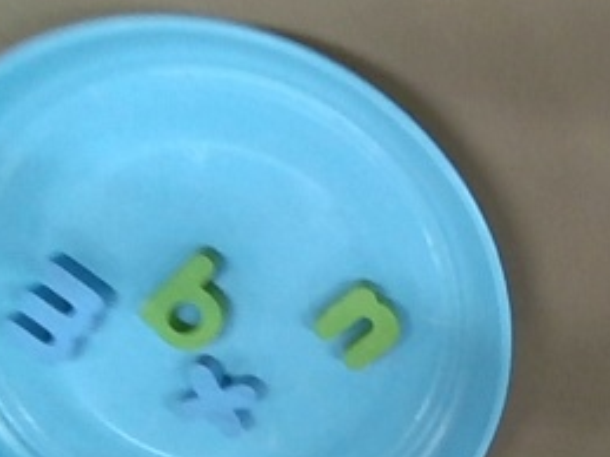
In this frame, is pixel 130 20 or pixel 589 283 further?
pixel 589 283

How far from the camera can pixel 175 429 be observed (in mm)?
326

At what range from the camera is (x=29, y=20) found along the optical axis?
0.295 meters

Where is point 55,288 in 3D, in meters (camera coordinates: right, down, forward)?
(-0.080, 0.020, 0.309)

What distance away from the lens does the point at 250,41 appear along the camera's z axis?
25.7 centimetres

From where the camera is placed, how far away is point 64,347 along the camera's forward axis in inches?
12.44

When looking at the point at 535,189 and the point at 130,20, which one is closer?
the point at 130,20

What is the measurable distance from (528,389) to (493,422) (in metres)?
0.032

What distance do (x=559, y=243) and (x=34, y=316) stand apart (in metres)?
0.174

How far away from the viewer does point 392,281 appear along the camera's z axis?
296 millimetres

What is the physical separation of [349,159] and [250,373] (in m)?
0.084

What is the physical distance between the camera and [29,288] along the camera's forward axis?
314mm

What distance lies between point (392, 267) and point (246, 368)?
63 mm

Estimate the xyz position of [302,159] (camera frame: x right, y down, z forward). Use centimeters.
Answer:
(0.0, -2.1, 28.8)

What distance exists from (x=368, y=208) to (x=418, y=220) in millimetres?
16

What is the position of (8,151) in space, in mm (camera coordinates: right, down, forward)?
(-90, -23, 297)

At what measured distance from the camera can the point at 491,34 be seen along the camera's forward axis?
0.274m

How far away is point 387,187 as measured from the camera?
0.285 metres

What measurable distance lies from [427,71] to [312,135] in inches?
1.58

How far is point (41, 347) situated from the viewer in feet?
1.043

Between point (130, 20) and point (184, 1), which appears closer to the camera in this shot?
point (130, 20)
